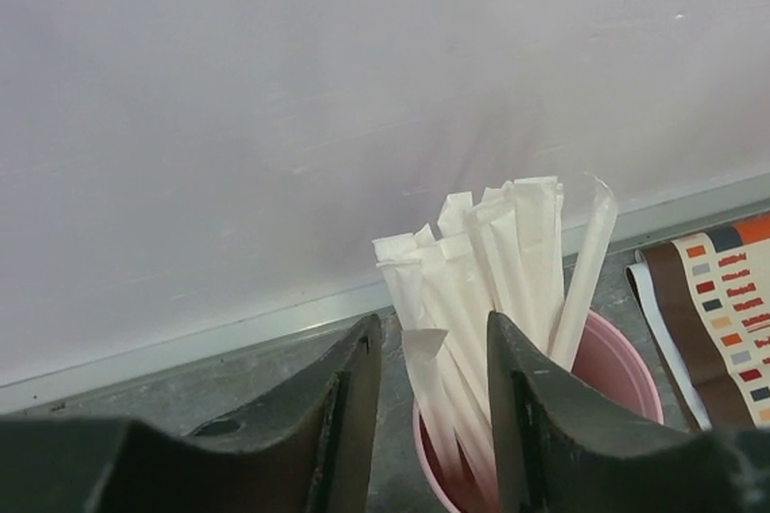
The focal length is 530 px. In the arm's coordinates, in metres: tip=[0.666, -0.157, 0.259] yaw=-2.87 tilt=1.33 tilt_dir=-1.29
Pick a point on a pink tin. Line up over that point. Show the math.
Pink tin: at (610, 364)
Going straight down, the gripper lands at: (441, 385)
Offset right in the picture ≈ 0.075 m
Offset up in the picture ≈ 0.013 m
Picture right, in the arm's axes = (cos(yaw), sin(yaw)) = (cos(-2.87), sin(-2.87)) = (-0.963, -0.268)
Picture up, in the arm's axes = (-sin(yaw), cos(yaw)) = (0.268, -0.963)
Move = offset right × picture right + offset up × picture up = 0.075 × (-0.963, -0.268) + 0.013 × (0.268, -0.963) = (-0.069, -0.033) m
New position = tip + move = (0.666, -0.157) + (-0.069, -0.033) = (0.597, -0.190) m
Distance to move = √((-0.069)² + (-0.033)²) = 0.076 m
Lined up to begin with (within 0.02 m)? 0.076 ≥ 0.02, so no
